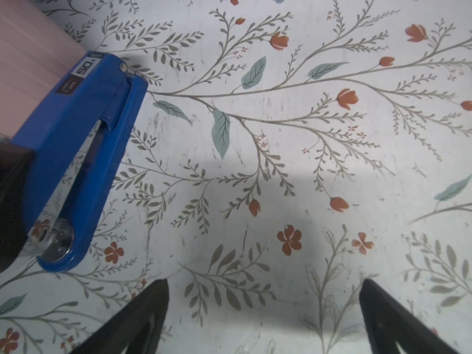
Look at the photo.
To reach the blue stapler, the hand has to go left.
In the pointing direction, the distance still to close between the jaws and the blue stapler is 3.0 inches.
